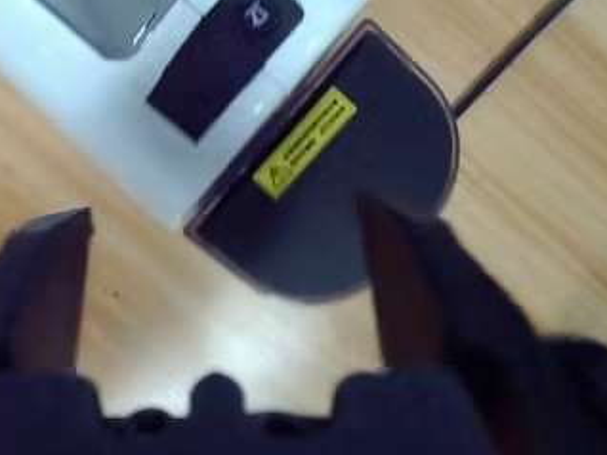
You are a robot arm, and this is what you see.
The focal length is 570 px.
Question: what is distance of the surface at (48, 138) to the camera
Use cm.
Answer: About 35.7 centimeters

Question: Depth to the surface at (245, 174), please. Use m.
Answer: About 0.211 meters

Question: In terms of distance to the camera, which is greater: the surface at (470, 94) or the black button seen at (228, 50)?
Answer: The surface at (470, 94)

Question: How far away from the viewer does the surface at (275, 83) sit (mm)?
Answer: About 159 millimeters

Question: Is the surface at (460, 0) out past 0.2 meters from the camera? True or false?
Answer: True

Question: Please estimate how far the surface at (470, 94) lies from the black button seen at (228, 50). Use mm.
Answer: About 271 millimeters

